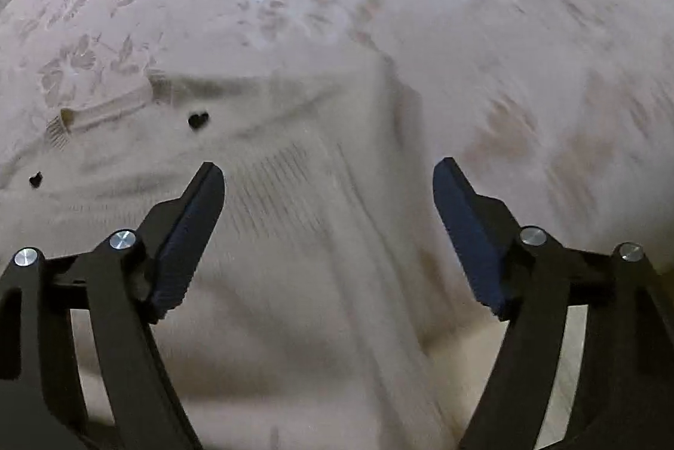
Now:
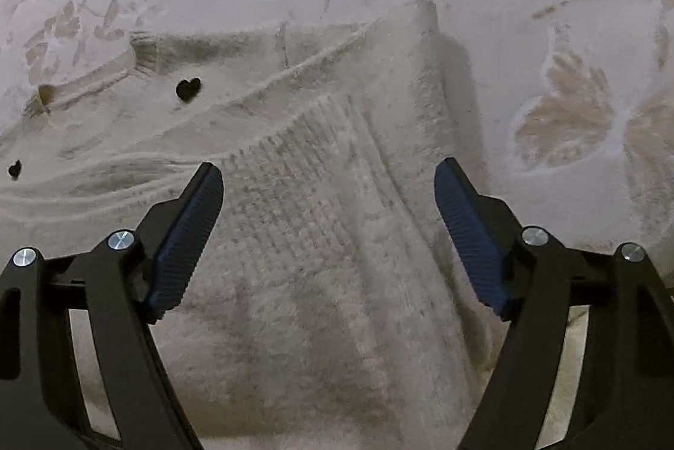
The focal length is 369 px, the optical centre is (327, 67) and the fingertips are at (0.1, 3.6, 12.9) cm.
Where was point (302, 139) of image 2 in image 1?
[288, 160]
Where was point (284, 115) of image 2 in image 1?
[276, 143]
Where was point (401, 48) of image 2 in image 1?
[369, 95]
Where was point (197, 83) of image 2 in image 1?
[206, 117]
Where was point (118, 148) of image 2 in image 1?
[138, 165]
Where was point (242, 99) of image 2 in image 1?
[242, 130]
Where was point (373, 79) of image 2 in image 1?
[347, 119]
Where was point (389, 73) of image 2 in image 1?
[359, 115]
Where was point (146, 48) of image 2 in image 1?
[162, 85]
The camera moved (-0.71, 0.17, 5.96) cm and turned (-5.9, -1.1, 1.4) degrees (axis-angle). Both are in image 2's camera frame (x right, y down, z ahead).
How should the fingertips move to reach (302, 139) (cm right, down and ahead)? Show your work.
Match in image 1: (288, 160)
Lens distortion: too large to triangulate
Estimated depth: about 17.6 cm
Right of the camera = (x - centre x) * depth / focal length = (302 - 327) * 17.6 / 369 = -1.2 cm
Down from the camera = (y - centre y) * depth / focal length = (139 - 67) * 17.6 / 369 = 3.4 cm
From the fingertips = (right, down, depth) - fingertips = (-1.2, 3.4, 17.6) - (0.1, 3.6, 12.9) = (-1.3, -0.2, 4.7) cm
If I closed now, would that point be between the fingertips? no
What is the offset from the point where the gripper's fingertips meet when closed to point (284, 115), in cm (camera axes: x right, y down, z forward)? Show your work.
Match in image 1: (276, 143)
Lens distortion: too large to triangulate
Estimated depth: about 19.6 cm
Right of the camera = (x - centre x) * depth / focal length = (284 - 327) * 19.6 / 369 = -2.3 cm
Down from the camera = (y - centre y) * depth / focal length = (115 - 67) * 19.6 / 369 = 2.5 cm
From the fingertips = (right, down, depth) - fingertips = (-2.3, 2.5, 19.6) - (0.1, 3.6, 12.9) = (-2.4, -1.1, 6.7) cm
If I closed now, would that point be between the fingertips? no
